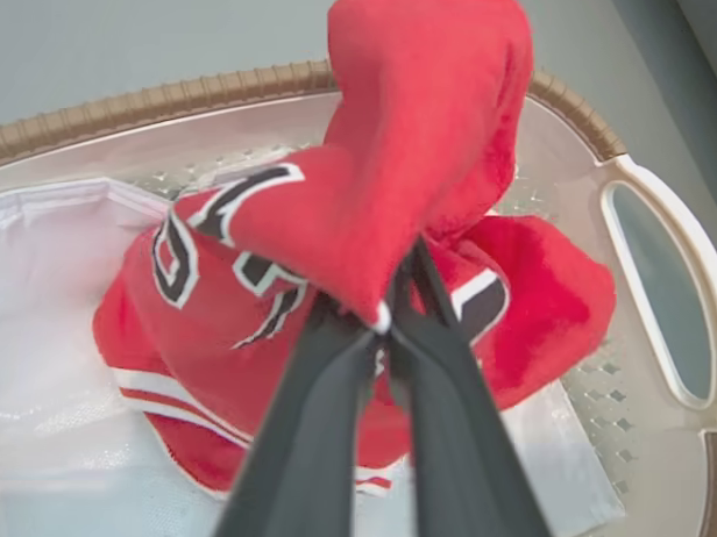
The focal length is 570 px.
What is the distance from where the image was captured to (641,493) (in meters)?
0.247

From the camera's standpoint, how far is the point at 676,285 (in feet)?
1.342

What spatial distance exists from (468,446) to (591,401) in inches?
9.36

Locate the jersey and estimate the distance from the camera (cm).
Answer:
[367, 193], 9.1 cm

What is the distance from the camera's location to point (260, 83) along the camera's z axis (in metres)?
0.198

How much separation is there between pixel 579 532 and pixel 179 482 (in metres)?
0.176

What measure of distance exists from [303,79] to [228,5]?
0.645 ft

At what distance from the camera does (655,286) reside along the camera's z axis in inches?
15.86

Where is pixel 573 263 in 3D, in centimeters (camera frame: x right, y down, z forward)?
(7.5, -0.2, 19.7)

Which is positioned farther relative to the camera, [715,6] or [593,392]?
[715,6]

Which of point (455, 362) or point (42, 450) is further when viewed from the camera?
point (42, 450)

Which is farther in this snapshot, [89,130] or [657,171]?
[657,171]

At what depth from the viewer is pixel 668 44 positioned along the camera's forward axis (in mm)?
446

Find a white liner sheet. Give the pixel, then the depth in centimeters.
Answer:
(52,462), 23.6 centimeters

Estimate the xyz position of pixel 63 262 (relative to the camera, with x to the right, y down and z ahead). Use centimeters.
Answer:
(-11.4, -0.3, 22.2)

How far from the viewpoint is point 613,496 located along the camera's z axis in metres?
0.260

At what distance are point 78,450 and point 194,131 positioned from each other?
0.463ft

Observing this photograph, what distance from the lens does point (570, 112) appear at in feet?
0.751

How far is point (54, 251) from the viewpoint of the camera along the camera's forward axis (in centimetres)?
21.6
